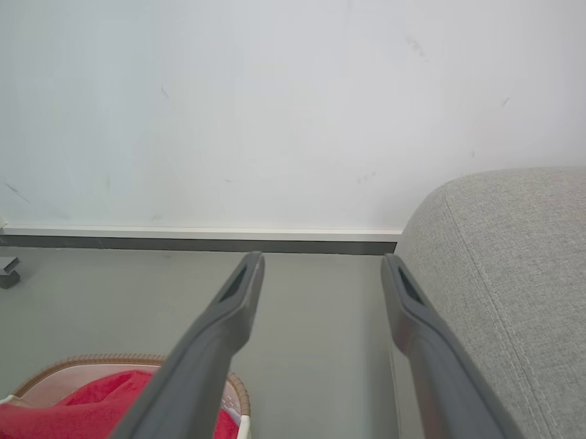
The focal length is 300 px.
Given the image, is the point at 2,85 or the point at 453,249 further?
the point at 2,85

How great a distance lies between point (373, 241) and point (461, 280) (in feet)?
1.495

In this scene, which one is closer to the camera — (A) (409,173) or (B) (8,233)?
(A) (409,173)

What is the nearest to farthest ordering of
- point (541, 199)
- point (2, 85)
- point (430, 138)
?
1. point (541, 199)
2. point (430, 138)
3. point (2, 85)

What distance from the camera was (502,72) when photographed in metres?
0.451

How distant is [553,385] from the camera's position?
134mm

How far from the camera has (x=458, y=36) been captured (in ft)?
1.439

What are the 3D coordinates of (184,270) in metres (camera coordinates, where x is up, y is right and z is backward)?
(-0.122, -0.258, -0.739)

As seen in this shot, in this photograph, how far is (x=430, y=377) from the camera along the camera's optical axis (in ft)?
0.198

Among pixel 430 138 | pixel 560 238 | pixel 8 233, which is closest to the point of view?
pixel 560 238

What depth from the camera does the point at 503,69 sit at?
44.8 centimetres

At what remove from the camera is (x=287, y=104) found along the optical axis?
547 millimetres

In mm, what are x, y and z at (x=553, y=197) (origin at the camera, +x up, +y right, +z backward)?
(21, 228, -236)

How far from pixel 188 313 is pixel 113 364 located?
23.9 cm

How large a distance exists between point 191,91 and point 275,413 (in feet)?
1.838

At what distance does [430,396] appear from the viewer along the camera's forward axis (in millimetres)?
60

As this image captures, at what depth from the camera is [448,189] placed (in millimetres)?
315

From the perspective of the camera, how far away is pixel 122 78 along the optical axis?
0.573 m

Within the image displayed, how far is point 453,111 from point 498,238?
35.9 centimetres

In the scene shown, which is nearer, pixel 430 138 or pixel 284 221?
pixel 430 138

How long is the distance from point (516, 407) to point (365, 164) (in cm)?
49.1

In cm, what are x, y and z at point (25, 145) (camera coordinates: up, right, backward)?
(15.8, -57.3, -69.2)

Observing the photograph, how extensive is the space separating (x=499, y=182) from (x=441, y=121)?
0.271 meters
